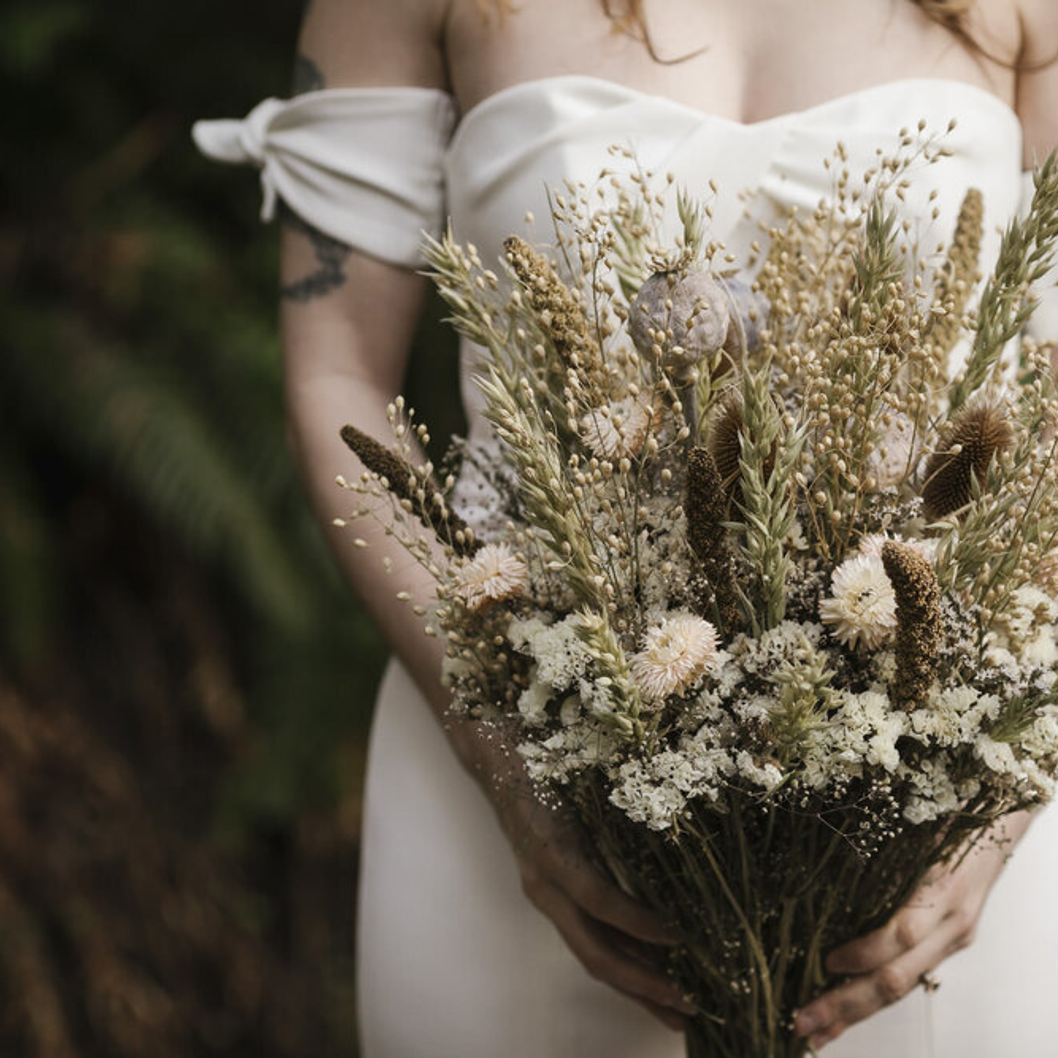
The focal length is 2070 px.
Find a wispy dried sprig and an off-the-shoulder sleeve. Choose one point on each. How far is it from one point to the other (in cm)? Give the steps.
Wispy dried sprig: pixel (1023, 262), depth ~ 89.9 cm
Off-the-shoulder sleeve: pixel (348, 161), depth ~ 120.0 cm
Difference in the image plane ~ 36.8 cm
Depth difference = 120.0 - 89.9 = 30.1 cm
Straight-line distance = sqrt(difference in the image plane**2 + depth difference**2) = sqrt(36.8**2 + 30.1**2) = 47.5 cm
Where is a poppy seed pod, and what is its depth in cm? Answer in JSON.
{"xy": [679, 318], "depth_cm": 88.7}
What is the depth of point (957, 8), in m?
1.151
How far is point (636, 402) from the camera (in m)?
0.919
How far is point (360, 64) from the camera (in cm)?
119.3
